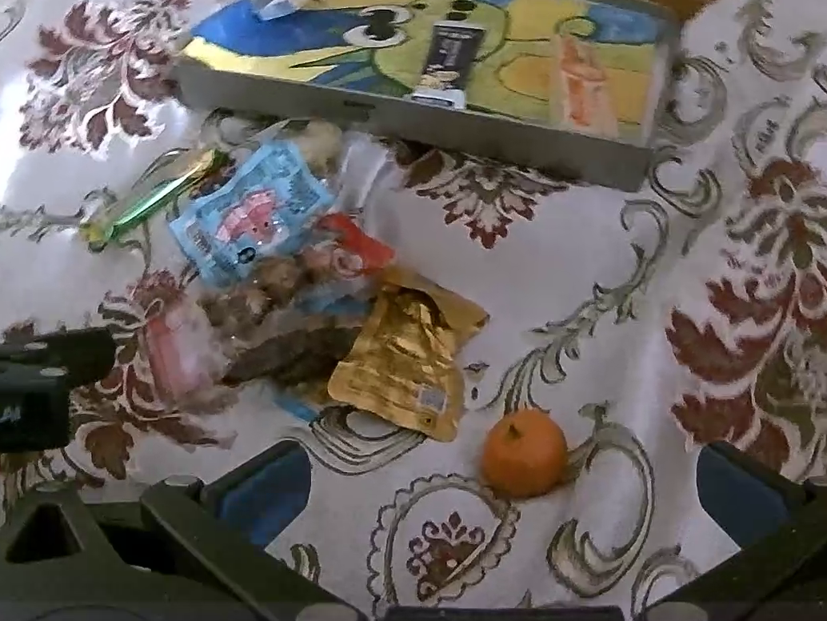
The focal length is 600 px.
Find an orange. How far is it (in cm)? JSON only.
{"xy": [525, 449], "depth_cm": 23.9}
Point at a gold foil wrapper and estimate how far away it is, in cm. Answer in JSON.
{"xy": [401, 373], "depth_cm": 27.8}
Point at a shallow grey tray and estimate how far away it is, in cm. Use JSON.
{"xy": [574, 156], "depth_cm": 34.7}
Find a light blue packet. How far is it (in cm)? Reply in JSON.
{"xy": [258, 214], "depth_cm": 32.1}
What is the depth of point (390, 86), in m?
0.416
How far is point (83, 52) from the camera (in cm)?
37.3
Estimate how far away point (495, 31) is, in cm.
48.3
